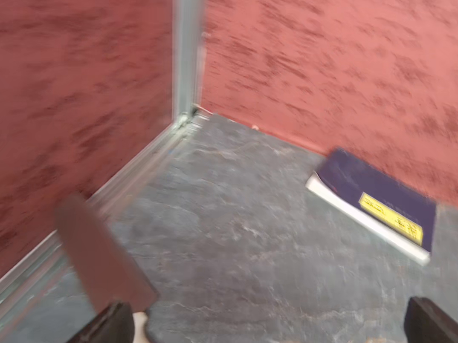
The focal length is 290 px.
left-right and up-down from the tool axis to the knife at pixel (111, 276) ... 15.4 cm to the left and 14.1 cm down
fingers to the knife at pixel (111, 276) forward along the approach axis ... 13.5 cm
